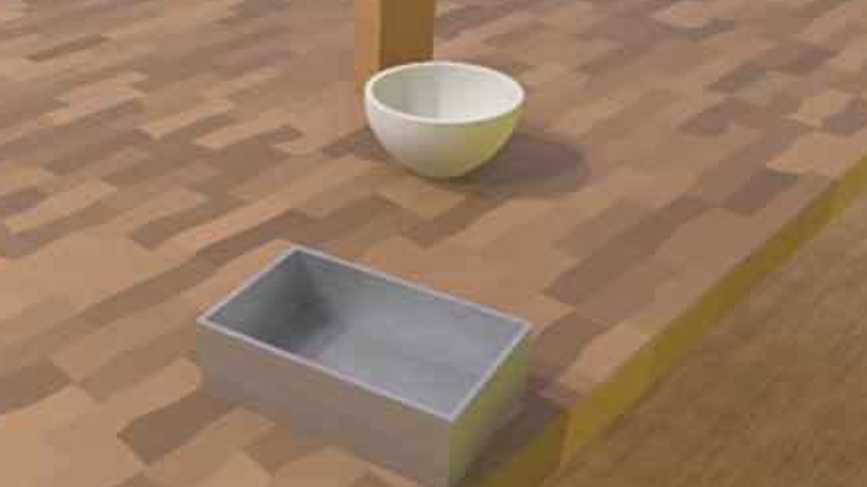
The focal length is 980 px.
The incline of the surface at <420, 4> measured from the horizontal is 90°.
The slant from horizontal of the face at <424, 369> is 1°.
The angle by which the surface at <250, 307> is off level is 90°.
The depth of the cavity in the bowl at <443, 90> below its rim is 4.1 centimeters.
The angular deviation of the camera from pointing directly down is 60°.
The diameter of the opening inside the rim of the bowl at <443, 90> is 7.8 centimeters.
